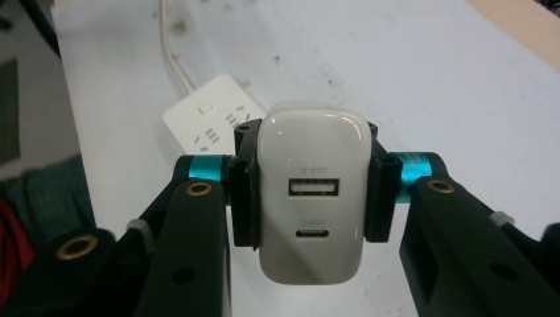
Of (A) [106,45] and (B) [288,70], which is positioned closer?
(B) [288,70]

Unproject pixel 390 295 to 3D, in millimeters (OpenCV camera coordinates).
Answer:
(91, 113, 235)

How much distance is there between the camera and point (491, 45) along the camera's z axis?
12.78 inches

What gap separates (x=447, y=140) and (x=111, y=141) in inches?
14.41

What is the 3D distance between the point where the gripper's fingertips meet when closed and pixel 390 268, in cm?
17.9

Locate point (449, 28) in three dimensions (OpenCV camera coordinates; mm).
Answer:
(205, -156, 343)

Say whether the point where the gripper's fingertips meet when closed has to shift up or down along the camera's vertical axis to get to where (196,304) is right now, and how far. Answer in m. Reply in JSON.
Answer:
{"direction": "down", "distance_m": 0.017}

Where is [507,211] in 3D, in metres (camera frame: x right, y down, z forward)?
(0.200, 0.047, 0.249)

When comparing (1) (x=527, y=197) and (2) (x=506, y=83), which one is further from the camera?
(2) (x=506, y=83)

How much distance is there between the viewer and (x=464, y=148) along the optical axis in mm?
278

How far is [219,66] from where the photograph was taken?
1.183ft

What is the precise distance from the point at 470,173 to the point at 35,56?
177.8cm

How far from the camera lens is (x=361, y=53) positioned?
343mm

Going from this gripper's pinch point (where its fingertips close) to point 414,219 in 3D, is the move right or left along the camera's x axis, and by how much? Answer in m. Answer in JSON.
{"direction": "right", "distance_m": 0.028}

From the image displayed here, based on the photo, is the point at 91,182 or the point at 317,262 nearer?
the point at 317,262

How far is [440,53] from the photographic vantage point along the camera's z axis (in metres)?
0.33

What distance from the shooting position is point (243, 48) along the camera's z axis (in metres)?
0.37

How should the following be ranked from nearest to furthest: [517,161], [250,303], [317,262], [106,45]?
[317,262] → [250,303] → [517,161] → [106,45]

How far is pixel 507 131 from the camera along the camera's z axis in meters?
0.28

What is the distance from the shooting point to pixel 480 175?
0.27 meters

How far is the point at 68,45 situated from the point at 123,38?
0.09 metres

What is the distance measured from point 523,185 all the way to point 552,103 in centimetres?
10.0

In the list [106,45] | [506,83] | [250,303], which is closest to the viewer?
[250,303]

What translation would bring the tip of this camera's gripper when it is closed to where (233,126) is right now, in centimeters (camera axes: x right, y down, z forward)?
(-5.5, -3.8, 17.5)

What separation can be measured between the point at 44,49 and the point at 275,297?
1.69m

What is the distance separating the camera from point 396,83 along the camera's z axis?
12.56 inches

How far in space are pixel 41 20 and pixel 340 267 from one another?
57.9 cm
